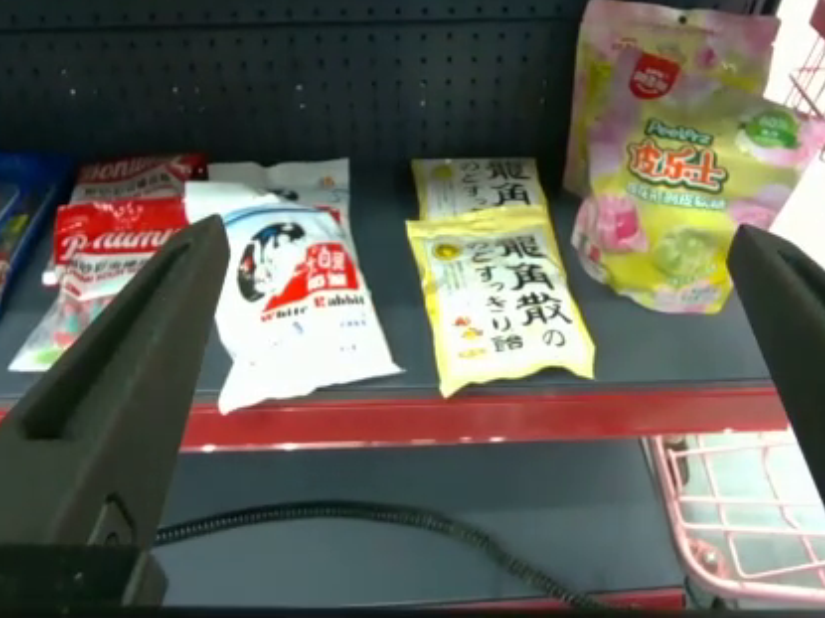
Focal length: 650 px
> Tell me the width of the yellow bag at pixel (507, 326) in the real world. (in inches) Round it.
From the image, the width of the yellow bag at pixel (507, 326) is estimated at 5 in.
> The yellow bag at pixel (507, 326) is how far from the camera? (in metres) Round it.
From the lens, the yellow bag at pixel (507, 326) is about 0.52 m away.
